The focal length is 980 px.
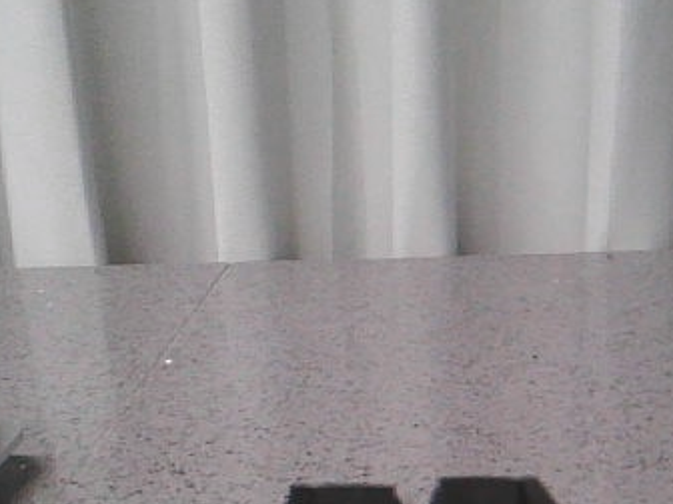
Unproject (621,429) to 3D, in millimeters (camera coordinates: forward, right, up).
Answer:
(425, 125, -78)

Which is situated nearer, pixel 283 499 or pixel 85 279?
pixel 283 499

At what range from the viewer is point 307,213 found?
2.433 feet

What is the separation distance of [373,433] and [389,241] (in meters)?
0.312

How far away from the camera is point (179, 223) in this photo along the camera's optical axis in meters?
0.754

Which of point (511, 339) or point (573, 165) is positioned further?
point (573, 165)

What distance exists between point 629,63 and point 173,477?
1.465 feet

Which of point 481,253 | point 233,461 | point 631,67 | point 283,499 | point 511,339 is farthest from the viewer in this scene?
point 481,253

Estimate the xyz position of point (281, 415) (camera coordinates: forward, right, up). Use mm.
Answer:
(456, -25, -76)

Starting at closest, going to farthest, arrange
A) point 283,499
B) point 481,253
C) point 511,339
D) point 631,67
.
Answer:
point 283,499 → point 511,339 → point 631,67 → point 481,253

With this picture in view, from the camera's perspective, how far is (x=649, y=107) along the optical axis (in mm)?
692

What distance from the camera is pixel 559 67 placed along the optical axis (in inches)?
27.54

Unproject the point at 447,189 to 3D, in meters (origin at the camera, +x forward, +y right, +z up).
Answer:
(0.721, 0.082, 0.046)

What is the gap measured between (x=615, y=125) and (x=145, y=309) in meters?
0.348

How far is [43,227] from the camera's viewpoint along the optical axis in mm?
747

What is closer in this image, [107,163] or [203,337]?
[203,337]

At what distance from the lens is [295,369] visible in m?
0.511

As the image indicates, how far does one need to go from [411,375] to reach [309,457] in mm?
100

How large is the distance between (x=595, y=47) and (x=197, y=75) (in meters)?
0.283

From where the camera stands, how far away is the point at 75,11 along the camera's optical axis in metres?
0.710

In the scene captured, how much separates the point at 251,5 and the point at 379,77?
3.97 inches

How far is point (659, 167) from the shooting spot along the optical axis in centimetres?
70.6

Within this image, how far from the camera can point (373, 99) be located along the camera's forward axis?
2.332ft
